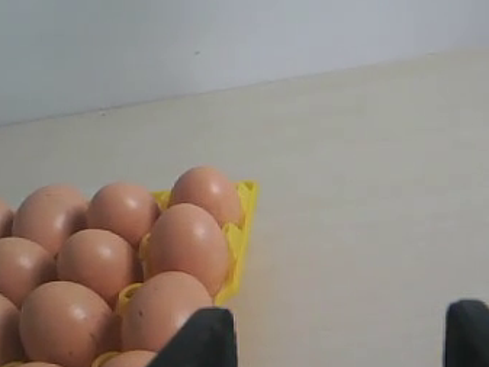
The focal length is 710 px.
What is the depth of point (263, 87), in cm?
70.3
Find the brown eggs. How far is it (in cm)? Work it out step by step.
Location: (64, 324)
Edge pixels: (20, 309), (116, 345)
Apparent span = √((116 − 20)² + (345 − 309)²) = 103 px
True span ≈ 4.8 cm
Depth = focal length × true span / apparent span = 710 × 4.8 / 103 = 33.1 cm
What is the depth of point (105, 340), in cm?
34.0
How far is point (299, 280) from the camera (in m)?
0.440
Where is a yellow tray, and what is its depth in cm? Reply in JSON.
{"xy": [243, 221], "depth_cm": 43.4}
